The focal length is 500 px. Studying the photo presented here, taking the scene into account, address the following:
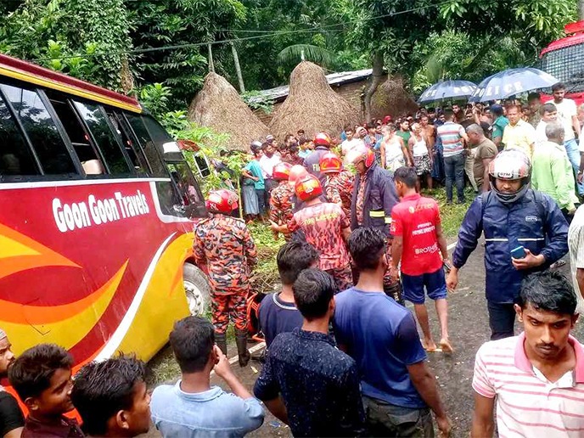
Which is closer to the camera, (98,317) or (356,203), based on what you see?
(98,317)

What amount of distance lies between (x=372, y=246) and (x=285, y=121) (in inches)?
619

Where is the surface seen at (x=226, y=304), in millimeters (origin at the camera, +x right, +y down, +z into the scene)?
(-650, 843, 4902)

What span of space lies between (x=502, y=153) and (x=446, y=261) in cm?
161

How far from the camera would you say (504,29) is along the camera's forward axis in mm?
14365

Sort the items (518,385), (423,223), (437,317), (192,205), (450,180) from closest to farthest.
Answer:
1. (518,385)
2. (423,223)
3. (437,317)
4. (192,205)
5. (450,180)

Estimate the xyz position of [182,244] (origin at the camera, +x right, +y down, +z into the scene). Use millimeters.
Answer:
(-1257, 286, 5664)

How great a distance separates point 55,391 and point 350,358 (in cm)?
130

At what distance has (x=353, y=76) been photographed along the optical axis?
20.7 m

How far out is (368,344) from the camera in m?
2.54

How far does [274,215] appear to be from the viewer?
6723 mm

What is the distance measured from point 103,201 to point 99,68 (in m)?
12.0

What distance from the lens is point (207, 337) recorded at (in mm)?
2220

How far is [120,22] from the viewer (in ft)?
49.6

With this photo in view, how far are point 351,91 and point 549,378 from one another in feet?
65.3

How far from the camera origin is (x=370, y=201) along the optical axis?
5.44 meters

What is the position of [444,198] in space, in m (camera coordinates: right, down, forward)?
(3.35, -0.46, 11.01)

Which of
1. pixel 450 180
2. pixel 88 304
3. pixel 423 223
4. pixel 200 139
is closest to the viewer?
pixel 88 304

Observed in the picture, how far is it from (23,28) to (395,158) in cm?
1126

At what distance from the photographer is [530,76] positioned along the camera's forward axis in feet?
32.3

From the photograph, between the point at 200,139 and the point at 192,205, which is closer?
the point at 192,205

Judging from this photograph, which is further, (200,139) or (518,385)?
(200,139)

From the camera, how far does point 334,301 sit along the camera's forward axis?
8.67 ft
